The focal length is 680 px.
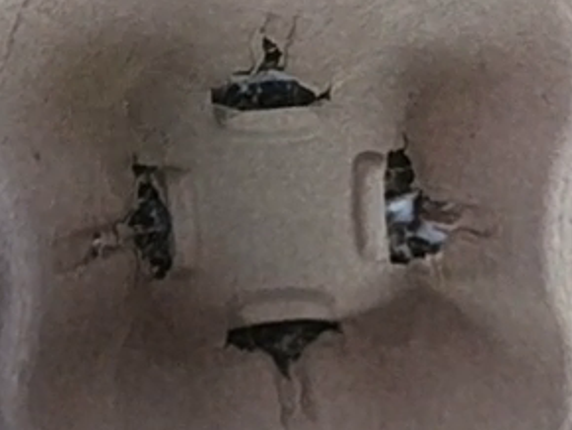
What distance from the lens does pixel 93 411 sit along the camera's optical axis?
10.0 centimetres

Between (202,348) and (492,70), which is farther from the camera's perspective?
(202,348)

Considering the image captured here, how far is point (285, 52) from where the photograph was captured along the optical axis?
112 millimetres

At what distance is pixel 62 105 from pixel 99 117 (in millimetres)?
12

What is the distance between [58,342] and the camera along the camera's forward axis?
0.09 m

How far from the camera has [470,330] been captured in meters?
0.11

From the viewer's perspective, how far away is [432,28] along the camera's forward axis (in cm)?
9.9

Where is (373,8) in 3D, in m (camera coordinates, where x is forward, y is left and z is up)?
(0.096, -0.013, 0.031)

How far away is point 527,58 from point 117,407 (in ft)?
0.27

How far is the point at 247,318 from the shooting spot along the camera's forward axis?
129mm

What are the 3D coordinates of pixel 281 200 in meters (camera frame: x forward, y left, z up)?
(0.128, 0.001, 0.003)

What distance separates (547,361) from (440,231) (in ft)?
0.12

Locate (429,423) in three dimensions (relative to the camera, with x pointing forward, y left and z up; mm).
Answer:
(106, -24, -34)

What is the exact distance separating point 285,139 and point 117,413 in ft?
0.19

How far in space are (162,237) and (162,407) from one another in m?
0.03

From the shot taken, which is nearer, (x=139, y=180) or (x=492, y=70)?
(x=492, y=70)

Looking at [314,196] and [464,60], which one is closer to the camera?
[464,60]

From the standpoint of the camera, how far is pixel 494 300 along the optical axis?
0.354 feet

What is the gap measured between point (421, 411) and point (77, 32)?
8.0 cm

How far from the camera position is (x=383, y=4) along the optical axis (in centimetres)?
9.5

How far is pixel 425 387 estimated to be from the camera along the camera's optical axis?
0.369ft
